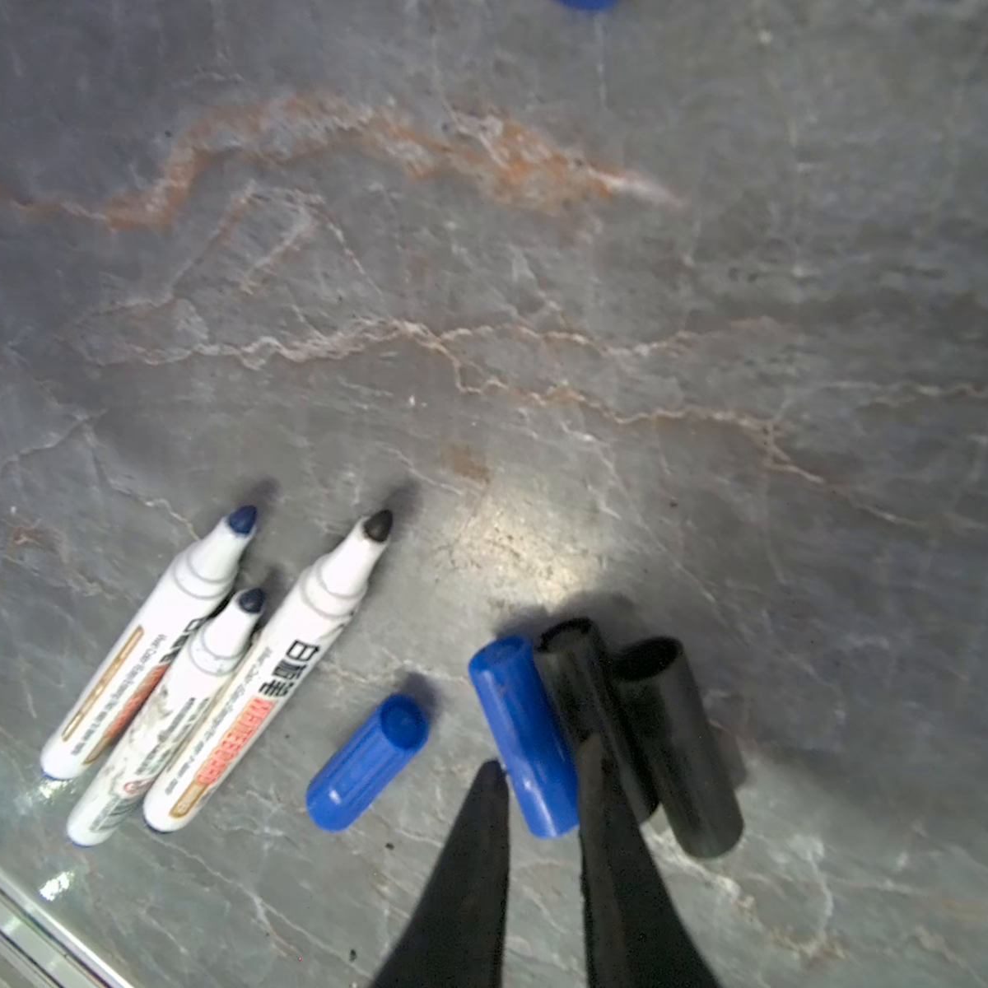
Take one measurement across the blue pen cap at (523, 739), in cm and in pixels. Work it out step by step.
True size ≈ 1.3 cm
Edges: (498, 749), (559, 726)
Apparent size = √((559 − 498)² + (749 − 726)²) = 65 px
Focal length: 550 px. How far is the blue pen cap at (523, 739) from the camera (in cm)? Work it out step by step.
Depth = focal length × true size / apparent size = 550 × 1.3 / 65 = 11.0 cm
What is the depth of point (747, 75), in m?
0.077
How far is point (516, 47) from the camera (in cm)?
8.6
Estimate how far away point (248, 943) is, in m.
0.177
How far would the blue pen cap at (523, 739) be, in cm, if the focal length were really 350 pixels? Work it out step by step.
Depth = focal length × true size / apparent size = 350 × 1.3 / 65 = 7.0 cm
